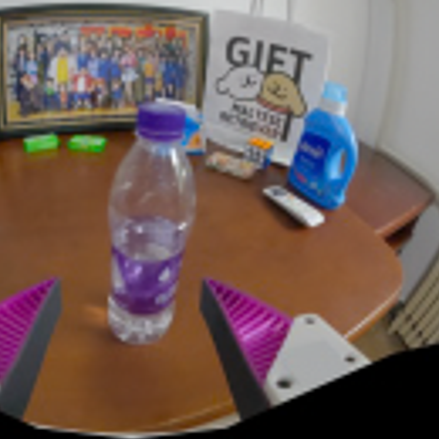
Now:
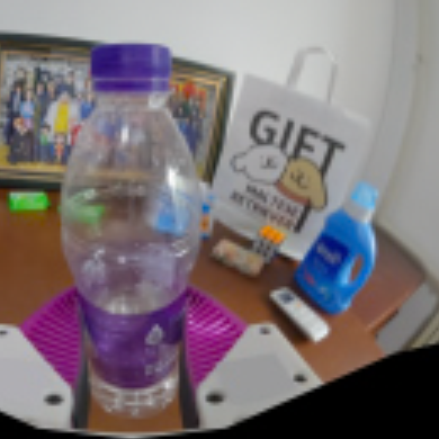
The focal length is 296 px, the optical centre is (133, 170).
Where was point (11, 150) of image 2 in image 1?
[22, 104]
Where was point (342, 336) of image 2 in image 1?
[341, 227]
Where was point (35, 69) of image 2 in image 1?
[34, 33]
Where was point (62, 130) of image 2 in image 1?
[63, 79]
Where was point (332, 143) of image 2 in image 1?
[300, 54]
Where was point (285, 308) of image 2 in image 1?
[277, 200]
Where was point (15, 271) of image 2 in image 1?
[34, 191]
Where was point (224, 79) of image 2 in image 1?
[201, 19]
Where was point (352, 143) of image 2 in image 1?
[318, 52]
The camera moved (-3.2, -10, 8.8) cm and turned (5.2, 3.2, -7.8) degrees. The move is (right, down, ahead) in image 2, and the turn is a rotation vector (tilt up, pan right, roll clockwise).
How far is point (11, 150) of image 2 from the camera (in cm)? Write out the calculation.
Match in image 1: (22, 104)
Lens distortion: too large to triangulate
Estimated depth ≈ 61.8 cm
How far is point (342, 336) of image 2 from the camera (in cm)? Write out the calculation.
Match in image 1: (341, 227)
Lens distortion: too large to triangulate
Estimated depth ≈ 35.6 cm
